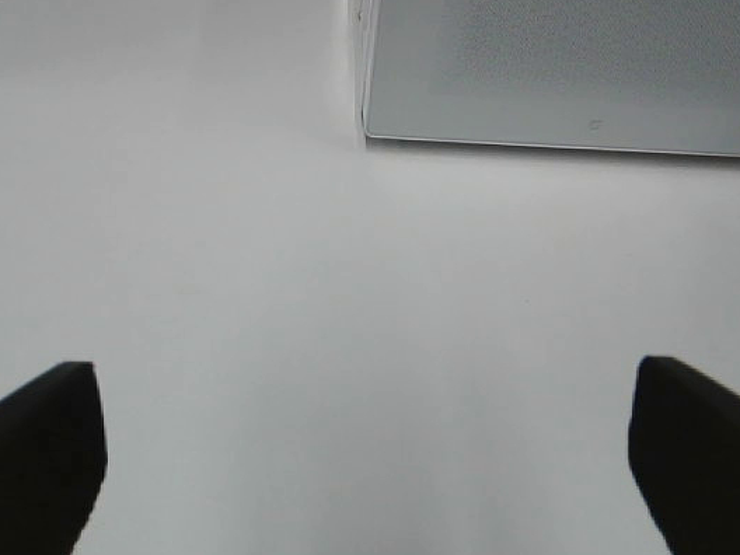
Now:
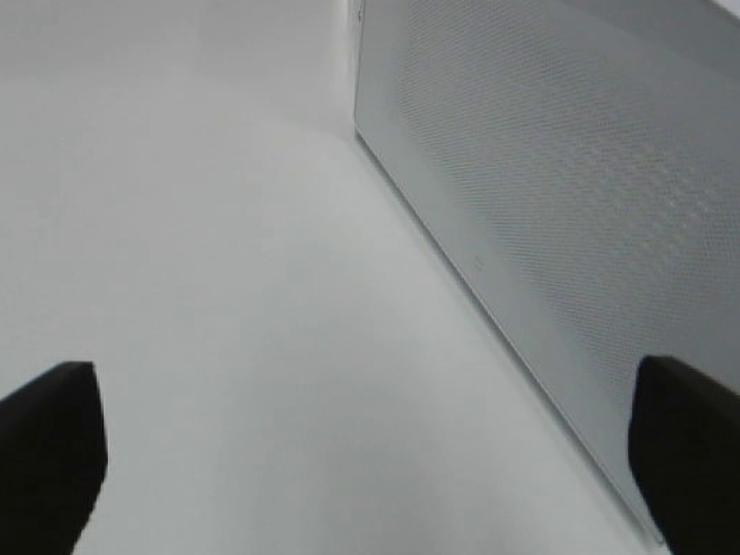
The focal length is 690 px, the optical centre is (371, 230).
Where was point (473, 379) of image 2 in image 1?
[471, 380]
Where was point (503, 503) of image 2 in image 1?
[502, 505]
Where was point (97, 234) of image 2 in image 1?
[96, 236]
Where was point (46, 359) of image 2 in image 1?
[45, 361]
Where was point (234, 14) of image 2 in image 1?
[234, 15]
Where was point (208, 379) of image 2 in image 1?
[206, 380]
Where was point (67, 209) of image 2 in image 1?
[67, 210]
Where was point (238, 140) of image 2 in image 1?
[238, 141]
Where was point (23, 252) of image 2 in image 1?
[22, 254]
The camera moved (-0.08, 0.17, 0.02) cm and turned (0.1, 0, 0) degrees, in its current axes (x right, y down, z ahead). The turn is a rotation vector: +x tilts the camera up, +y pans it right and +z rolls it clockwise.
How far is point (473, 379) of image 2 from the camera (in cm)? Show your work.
Match in image 1: (471, 380)
Lens distortion: small
With the camera's turn undone = (471, 380) rotated by (-0.1, 0, 0) degrees = (471, 381)
Disparity in x = 471 - 473 = -2 px, too small to triangulate
Depth ≈ 38.1 cm
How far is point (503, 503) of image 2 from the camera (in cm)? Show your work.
Match in image 1: (502, 505)
Lens distortion: small
With the camera's turn undone = (502, 505) rotated by (-0.1, 0, 0) degrees = (502, 506)
Disparity in y = 506 - 503 = 3 px, too small to triangulate
Depth ≈ 33.7 cm
